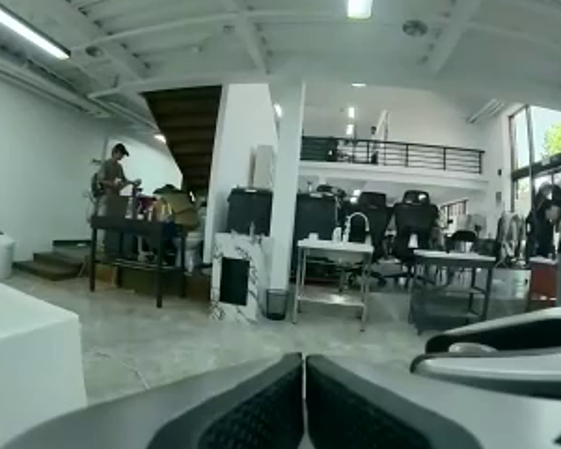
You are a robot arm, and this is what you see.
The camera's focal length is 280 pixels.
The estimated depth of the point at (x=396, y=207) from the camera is 337.1 cm.
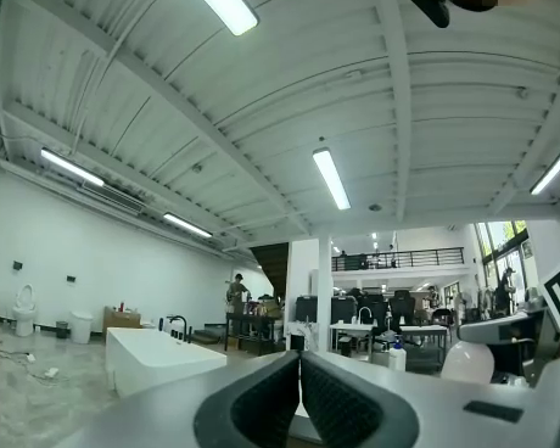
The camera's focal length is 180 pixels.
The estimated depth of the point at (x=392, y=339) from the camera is 300.3 cm.
